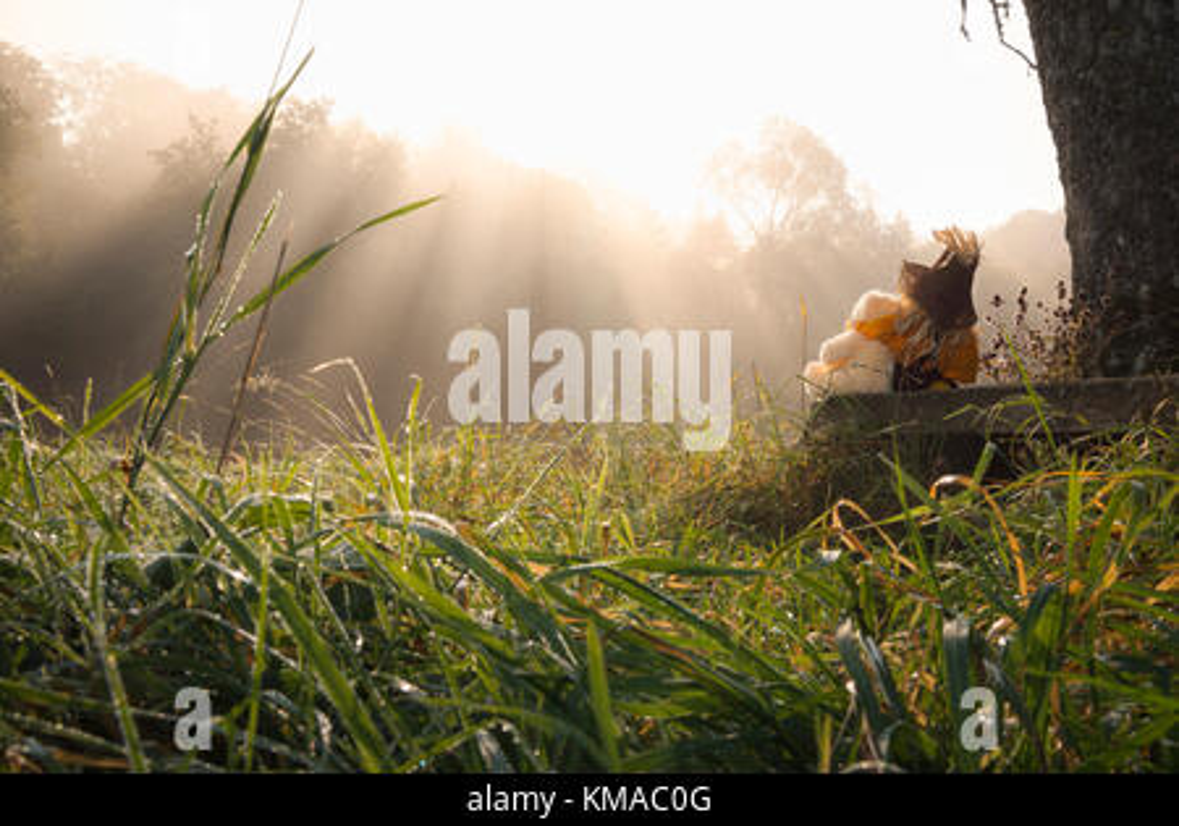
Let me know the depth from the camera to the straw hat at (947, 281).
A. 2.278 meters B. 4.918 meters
A.
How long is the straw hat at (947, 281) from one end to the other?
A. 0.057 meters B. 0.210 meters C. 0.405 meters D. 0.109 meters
B.
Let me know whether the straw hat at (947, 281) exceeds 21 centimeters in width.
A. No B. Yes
A.
